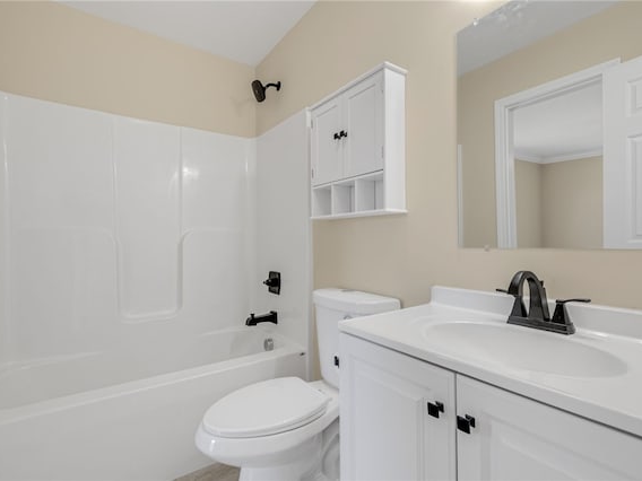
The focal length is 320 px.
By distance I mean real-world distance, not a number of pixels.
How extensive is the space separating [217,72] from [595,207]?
252 centimetres

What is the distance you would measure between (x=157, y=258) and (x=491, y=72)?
7.01ft

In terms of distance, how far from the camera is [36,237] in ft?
6.06

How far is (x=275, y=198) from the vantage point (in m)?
2.26

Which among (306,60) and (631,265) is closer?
(631,265)

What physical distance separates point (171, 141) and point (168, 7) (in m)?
0.80

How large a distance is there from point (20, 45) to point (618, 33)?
274cm

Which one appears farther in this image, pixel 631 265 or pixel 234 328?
pixel 234 328

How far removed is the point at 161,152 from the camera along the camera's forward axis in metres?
2.23

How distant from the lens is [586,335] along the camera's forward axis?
84cm

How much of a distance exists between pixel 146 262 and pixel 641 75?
8.05 feet

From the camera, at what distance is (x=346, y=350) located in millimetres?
989

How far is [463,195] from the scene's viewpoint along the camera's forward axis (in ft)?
3.86

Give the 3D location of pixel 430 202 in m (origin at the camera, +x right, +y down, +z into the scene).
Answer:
(0.43, -0.15, 1.29)

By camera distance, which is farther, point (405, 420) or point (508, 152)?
point (508, 152)

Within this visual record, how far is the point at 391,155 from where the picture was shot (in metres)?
1.31

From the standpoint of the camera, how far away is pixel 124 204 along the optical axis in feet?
6.91

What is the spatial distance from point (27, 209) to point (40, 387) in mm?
1002

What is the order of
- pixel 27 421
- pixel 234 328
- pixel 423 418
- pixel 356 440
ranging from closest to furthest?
pixel 423 418 → pixel 356 440 → pixel 27 421 → pixel 234 328

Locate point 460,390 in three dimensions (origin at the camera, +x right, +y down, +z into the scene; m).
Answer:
(0.30, 0.32, 0.69)

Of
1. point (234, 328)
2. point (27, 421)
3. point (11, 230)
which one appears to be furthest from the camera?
point (234, 328)

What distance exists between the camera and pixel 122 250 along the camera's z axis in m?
2.09

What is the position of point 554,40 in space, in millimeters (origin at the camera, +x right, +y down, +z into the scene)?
(693, -596, 962)
